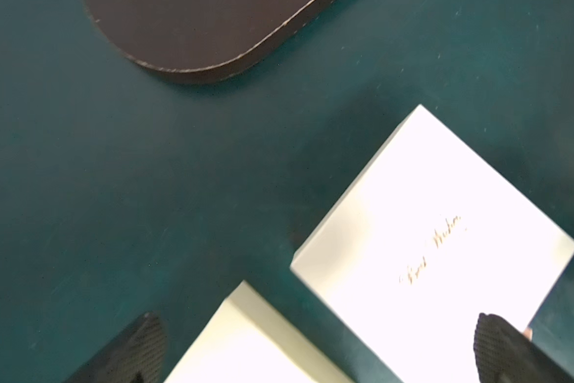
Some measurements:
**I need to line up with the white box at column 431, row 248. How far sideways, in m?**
Right 0.047 m.

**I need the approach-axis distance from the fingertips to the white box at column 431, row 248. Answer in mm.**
~47 mm.

